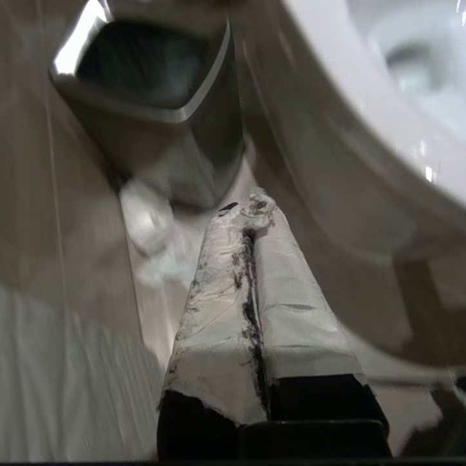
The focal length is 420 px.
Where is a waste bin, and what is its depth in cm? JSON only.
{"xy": [144, 76], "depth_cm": 67.1}
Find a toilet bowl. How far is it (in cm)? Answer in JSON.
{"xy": [422, 151], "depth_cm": 30.4}
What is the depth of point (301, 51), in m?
0.34
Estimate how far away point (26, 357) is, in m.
0.20
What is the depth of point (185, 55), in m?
0.61
